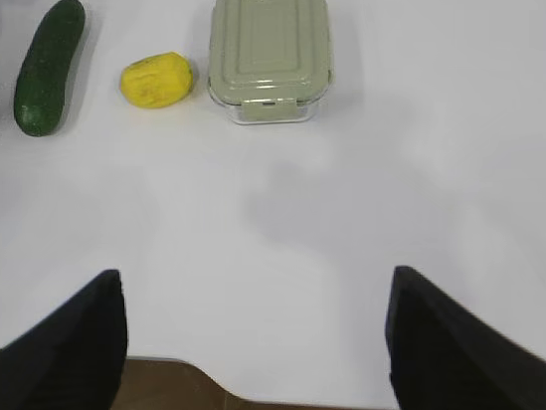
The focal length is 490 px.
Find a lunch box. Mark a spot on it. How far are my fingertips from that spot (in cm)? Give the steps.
Where the fingertips would meet: pixel (254, 301), depth ~ 12.1 cm
Lunch box: pixel (271, 51), depth ~ 42.2 cm
Forward = object depth - fingertip depth = 42.2 - 12.1 = 30.1 cm
Right of the fingertips ~ 1.2 cm
Down from the fingertips ~ -15.3 cm
Total distance = sqrt(forward**2 + right**2 + down**2) = sqrt(30.1**2 + 1.2**2 + (-15.3)**2) = 33.8 cm
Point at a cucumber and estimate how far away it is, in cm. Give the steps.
Position in the image: (50, 65)
Edges: (24, 59), (75, 72)
Apparent size = sqrt((75 - 24)**2 + (72 - 59)**2) = 53 px
Real size ~ 5.4 cm
Distance from the camera = focal length * real size / apparent size = 490 * 5.4 / 53 = 49.9 cm
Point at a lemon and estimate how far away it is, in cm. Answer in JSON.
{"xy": [156, 79], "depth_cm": 44.9}
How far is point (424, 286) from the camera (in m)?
0.107
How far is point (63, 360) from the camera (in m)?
0.084
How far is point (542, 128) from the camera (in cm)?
42.4
